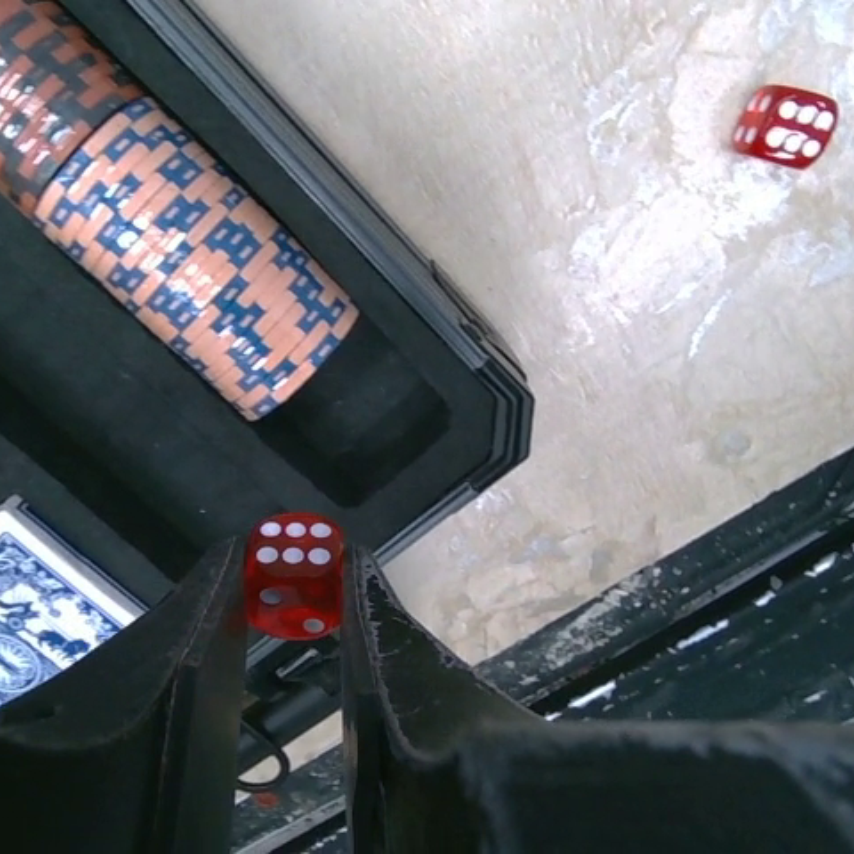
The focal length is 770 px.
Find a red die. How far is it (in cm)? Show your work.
Pixel: (783, 132)
Opposite edges: (745, 113), (830, 137)
Size in pixels = sqrt((830 - 745)**2 + (137 - 113)**2) = 88 px
Actual size ~ 2.1 cm
Distance = focal length * actual size / size in pixels = 770 * 2.1 / 88 = 18.4 cm
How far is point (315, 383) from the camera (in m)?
0.214
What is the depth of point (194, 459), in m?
0.227
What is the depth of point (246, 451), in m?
0.200
